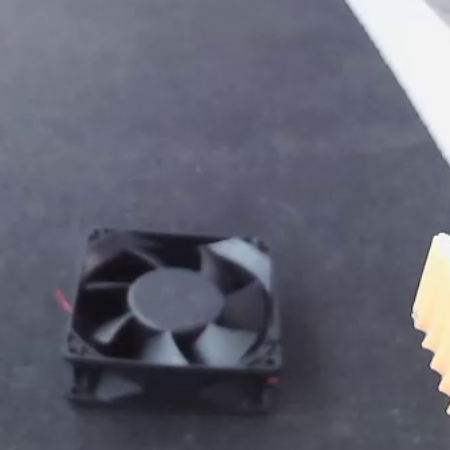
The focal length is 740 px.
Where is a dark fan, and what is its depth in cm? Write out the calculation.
Position in the image: (174, 315)
Endpoints: (73, 314), (278, 326)
Apparent span = √((278 − 73)² + (326 − 314)²) = 205 px
Real span ≈ 9.1 cm
Distance from the camera = focal length × real span ÷ apparent span = 740 × 9.1 ÷ 205 = 32.8 cm
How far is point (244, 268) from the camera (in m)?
0.355
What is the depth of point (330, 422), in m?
0.300
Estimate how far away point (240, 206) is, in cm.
44.4
